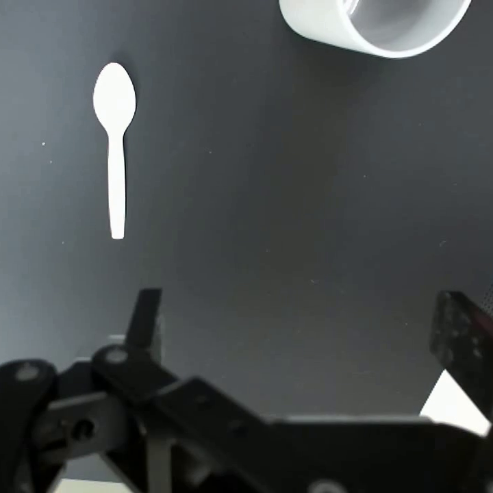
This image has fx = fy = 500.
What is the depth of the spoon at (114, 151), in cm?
41.5
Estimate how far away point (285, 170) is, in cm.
44.8
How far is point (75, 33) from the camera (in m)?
0.373
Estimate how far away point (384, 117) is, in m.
0.445
